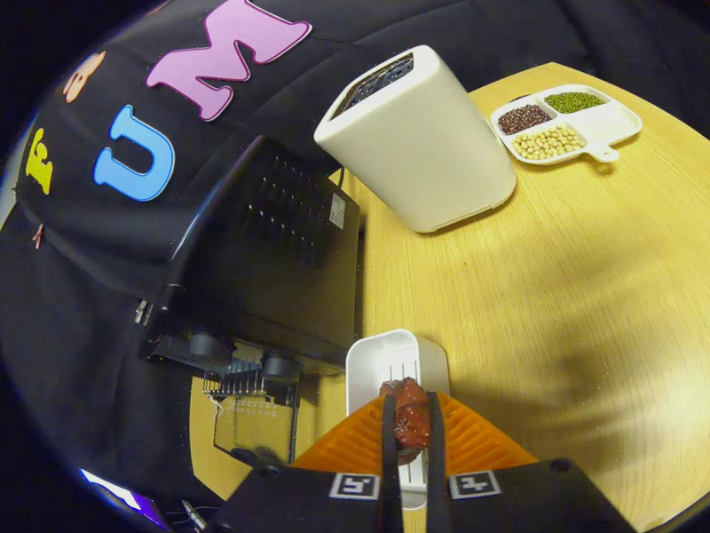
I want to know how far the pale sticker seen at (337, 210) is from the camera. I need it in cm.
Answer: Roughly 33.6 centimeters
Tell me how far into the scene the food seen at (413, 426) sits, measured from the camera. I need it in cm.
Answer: Roughly 9.9 centimeters
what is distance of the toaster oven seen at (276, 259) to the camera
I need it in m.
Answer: Roughly 0.241 meters
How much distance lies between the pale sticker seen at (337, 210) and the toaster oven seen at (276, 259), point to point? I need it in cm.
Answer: Roughly 12.5 centimeters
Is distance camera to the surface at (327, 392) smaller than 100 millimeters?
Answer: Nope
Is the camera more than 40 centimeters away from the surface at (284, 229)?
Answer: Nope
